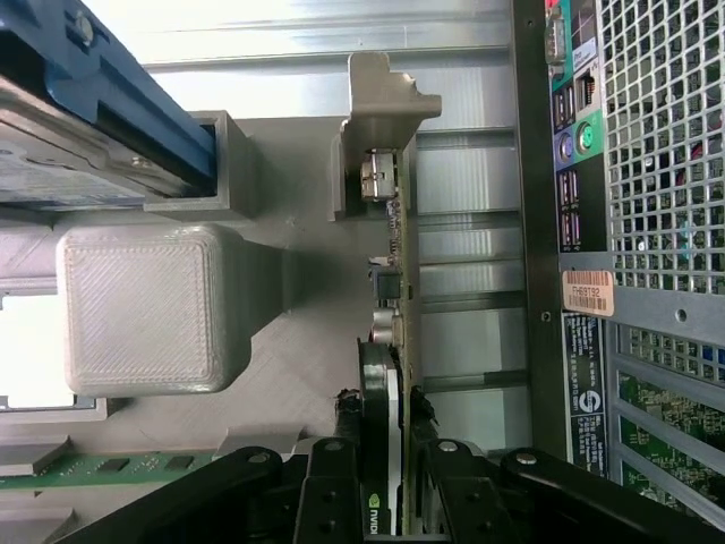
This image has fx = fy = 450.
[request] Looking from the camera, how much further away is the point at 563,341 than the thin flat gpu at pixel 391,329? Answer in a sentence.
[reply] The point at 563,341 is farther from the camera than the thin flat gpu at pixel 391,329 by 58 mm.
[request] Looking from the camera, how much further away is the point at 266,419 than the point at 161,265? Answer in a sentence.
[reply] The point at 266,419 is farther from the camera than the point at 161,265 by 142 mm.
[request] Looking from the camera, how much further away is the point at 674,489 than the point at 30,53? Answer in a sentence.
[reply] The point at 674,489 is farther from the camera than the point at 30,53 by 109 mm.
